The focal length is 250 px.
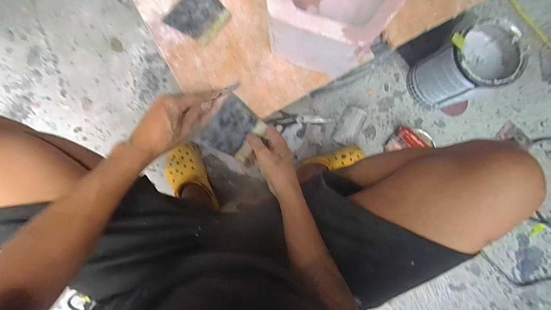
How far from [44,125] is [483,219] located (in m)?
1.043

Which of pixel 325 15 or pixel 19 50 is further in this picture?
pixel 19 50

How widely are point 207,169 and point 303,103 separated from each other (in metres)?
0.347

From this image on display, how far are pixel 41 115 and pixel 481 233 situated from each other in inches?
41.56

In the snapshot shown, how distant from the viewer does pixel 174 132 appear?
1.262ft

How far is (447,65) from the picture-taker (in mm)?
580

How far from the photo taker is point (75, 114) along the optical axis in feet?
2.386

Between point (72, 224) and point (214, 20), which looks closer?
point (72, 224)

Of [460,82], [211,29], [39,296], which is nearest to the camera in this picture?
[39,296]

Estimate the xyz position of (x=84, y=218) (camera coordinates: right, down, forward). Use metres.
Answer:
(-0.224, 0.075, 0.288)

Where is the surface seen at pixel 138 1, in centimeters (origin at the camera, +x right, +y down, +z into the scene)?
(-26.6, -29.8, 47.6)

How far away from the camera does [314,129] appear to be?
726mm

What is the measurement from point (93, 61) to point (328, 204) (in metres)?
0.802

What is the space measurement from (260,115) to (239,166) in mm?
287

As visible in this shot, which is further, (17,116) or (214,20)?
(17,116)

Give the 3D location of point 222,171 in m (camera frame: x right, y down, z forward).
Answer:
(-0.156, 0.048, 0.727)

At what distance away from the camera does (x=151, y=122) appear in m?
0.371

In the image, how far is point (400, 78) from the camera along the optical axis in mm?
737

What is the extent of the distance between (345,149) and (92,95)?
2.506ft

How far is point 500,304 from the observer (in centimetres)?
71.6

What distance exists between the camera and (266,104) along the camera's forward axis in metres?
0.468

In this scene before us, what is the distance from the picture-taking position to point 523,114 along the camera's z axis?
72.8 cm

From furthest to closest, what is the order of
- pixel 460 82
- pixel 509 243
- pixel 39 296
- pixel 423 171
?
pixel 509 243 > pixel 460 82 > pixel 423 171 > pixel 39 296
